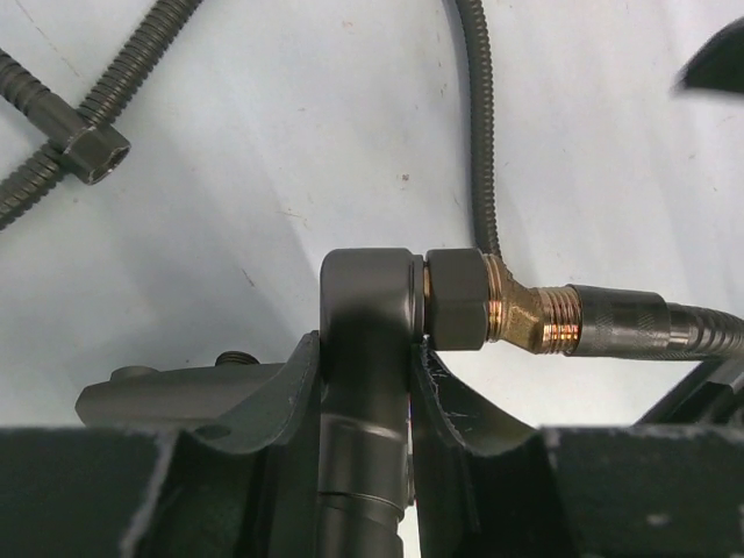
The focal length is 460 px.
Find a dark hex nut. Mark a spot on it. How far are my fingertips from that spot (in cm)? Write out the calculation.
Where the fingertips would meet: at (370, 336), depth: about 14.9 cm
Dark hex nut: at (458, 276), depth: about 12.4 cm
Forward = object depth - fingertip depth = 12.4 - 14.9 = -2.5 cm
Right of the fingertips: about 2.4 cm
Down from the fingertips: about -1.9 cm
Total distance = sqrt(forward^2 + right^2 + down^2) = sqrt((-2.5)^2 + 2.4^2 + (-1.9)^2) = 4.0 cm
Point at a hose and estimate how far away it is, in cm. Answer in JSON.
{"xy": [29, 183], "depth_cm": 17.8}
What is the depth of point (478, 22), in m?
0.267
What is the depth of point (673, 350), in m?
0.138
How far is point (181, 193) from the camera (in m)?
0.213
